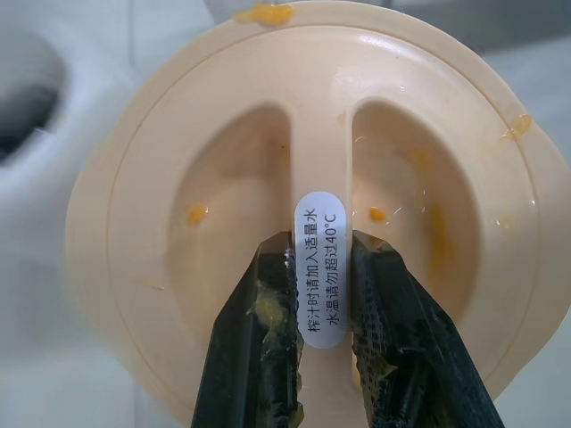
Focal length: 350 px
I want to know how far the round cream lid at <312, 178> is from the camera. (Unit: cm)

9.1 centimeters

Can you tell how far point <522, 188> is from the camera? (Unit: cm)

9.7 centimeters

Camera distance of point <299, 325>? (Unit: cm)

9.0 centimeters

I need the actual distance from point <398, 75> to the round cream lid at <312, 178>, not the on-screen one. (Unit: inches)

1.6 inches

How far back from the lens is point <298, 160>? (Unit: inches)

3.6 inches

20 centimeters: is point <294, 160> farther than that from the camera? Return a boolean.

false

